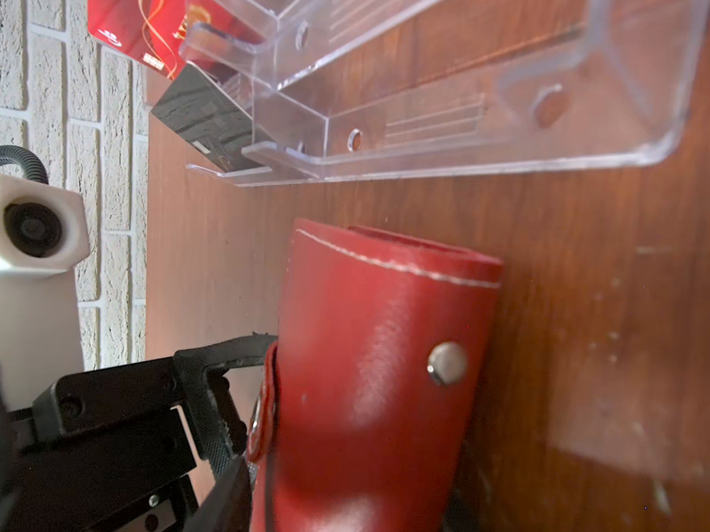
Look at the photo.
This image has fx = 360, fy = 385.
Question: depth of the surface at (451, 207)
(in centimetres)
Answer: 9.3 centimetres

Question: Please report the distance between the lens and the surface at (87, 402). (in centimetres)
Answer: 12.1 centimetres

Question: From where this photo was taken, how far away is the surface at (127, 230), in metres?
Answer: 0.588 metres

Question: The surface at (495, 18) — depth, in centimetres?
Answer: 8.4 centimetres

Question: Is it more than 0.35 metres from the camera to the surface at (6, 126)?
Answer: yes

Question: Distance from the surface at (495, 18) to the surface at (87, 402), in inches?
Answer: 6.5 inches

